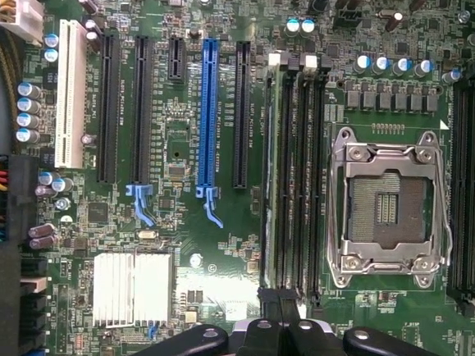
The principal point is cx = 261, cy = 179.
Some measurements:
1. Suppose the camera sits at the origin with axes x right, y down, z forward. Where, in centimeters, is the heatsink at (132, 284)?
(-7.9, 6.4, 19.5)
